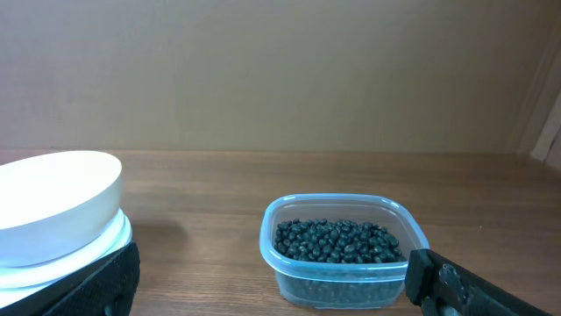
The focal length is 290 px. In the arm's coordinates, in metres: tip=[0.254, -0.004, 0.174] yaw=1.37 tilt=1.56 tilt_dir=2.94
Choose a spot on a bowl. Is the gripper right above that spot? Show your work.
Bowl: pixel (59, 185)
Going straight down, the gripper lands: below the picture
Gap right in the picture: about -0.299 m
Gap up in the picture: about 0.256 m
Picture right, in the arm's axes = (cos(yaw), sin(yaw)) = (cos(1.37), sin(1.37)) = (0.199, 0.980)
Picture up, in the arm's axes = (-sin(yaw), cos(yaw)) = (-0.980, 0.199)
Move = gap right * picture right + gap up * picture up = -0.299 * (0.199, 0.980) + 0.256 * (-0.980, 0.199) = (-0.310, -0.242) m
Goal = tip + move = (0.254, -0.004) + (-0.310, -0.242) = (-0.056, -0.246) m
Length of the move = sqrt((-0.310)^2 + (-0.242)^2) = 0.393 m
Lined up (within 0.02 m)? 0.393 >= 0.02, so no
